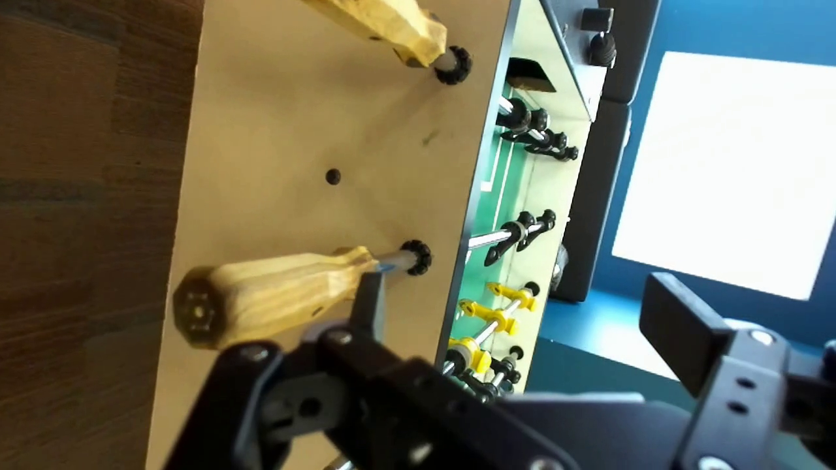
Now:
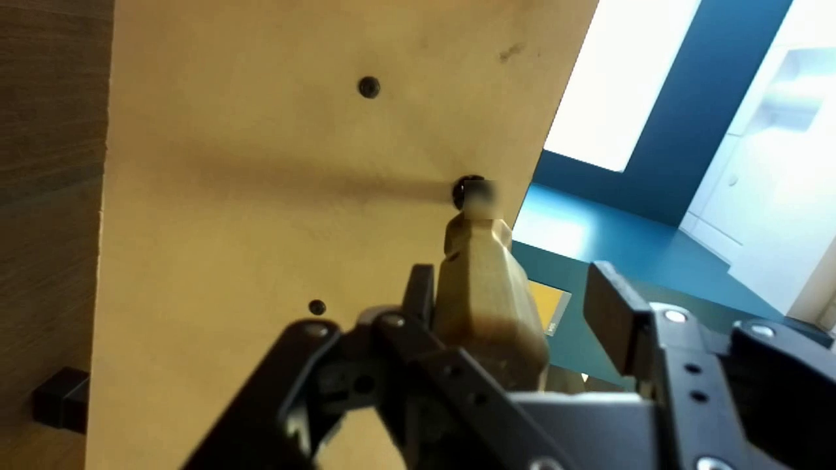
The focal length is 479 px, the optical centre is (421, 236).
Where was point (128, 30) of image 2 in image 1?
[192, 156]
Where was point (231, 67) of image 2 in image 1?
[248, 172]
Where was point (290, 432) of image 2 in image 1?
on the gripper
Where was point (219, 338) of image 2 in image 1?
hidden
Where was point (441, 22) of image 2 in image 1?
[379, 122]
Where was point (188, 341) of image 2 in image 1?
hidden
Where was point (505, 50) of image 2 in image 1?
[426, 136]
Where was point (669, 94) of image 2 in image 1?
out of view
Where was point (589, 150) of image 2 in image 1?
[758, 275]
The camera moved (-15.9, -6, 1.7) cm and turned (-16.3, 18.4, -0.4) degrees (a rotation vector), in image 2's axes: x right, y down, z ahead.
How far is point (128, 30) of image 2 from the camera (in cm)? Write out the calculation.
In image 1: (192, 156)
Lens distortion: small
With the camera's turn undone = (192, 156) rotated by (16.3, -18.4, 0.4) degrees = (-86, -45)
Shift in x = -86 - 128 = -214 px
Pixels from centre = -86 - 421 = -507 px
Depth = (focal length × move right - pixels from centre × move ahead) / shift = (479 × (-15.9) - (-507) × 1.7) / (-214) = (-7616.1 - (-861.9)) / (-214) = -6754.2 / (-214) = 31.6 cm
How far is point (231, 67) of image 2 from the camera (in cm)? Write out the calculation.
In image 1: (248, 172)
Lens distortion: small
With the camera's turn undone = (248, 172) rotated by (16.3, -18.4, 0.4) degrees = (14, -11)
Shift in x = 14 - 231 = -217 px
Pixels from centre = 14 - 421 = -407 px
Depth = (focal length × move right - pixels from centre × move ahead) / shift = (479 × (-15.9) - (-407) × 1.7) / (-217) = (-7616.1 - (-691.9)) / (-217) = -6924.2 / (-217) = 31.9 cm
